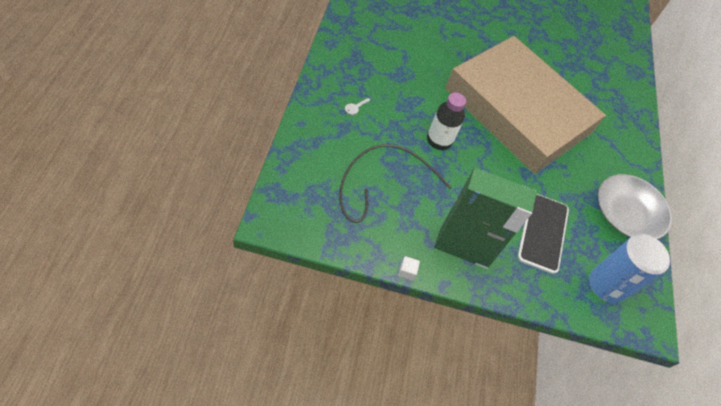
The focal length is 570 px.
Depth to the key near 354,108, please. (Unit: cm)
105.7 cm.
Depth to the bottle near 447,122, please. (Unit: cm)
97.8 cm.
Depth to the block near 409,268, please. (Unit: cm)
87.8 cm.
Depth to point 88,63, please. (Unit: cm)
222.2 cm.
